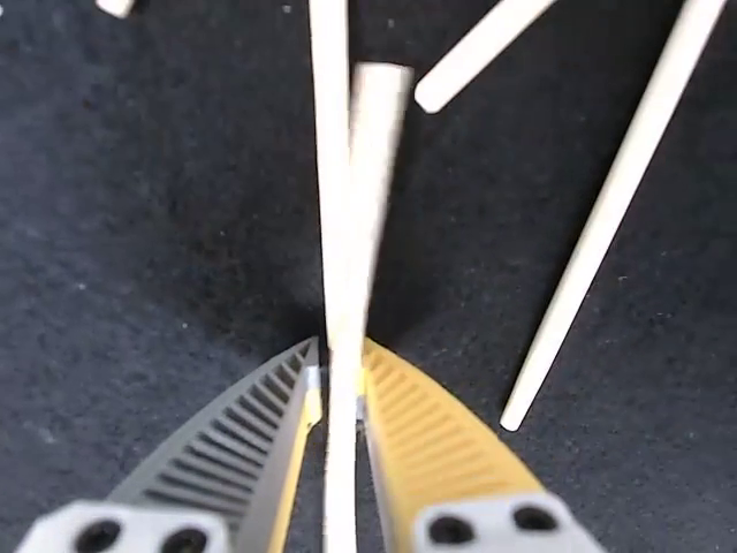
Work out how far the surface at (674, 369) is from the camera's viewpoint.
5.5 inches
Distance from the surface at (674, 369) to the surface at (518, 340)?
1.7 inches
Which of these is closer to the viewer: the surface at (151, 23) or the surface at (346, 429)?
the surface at (151, 23)
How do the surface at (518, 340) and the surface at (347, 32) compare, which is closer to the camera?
the surface at (347, 32)
